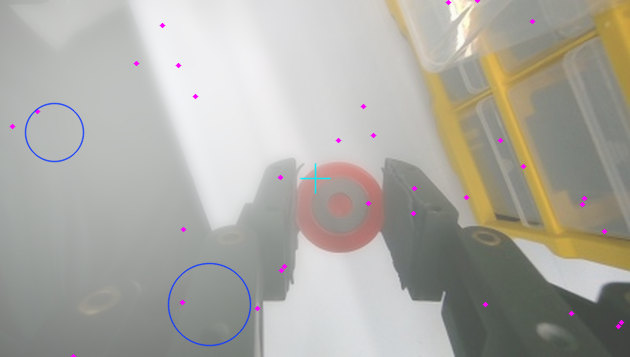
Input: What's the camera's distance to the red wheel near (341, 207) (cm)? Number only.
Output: 8.6
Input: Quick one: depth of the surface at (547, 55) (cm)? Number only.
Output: 19.3
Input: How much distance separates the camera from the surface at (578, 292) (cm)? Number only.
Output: 36.4
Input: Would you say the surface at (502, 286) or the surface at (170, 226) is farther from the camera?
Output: surface at (170, 226)
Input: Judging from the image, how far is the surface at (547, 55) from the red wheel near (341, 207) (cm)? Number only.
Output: 18.9
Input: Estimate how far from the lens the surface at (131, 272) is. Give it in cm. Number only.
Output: 39.5
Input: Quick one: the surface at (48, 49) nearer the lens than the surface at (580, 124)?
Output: nope
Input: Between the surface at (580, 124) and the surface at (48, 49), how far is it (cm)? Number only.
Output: 60.2
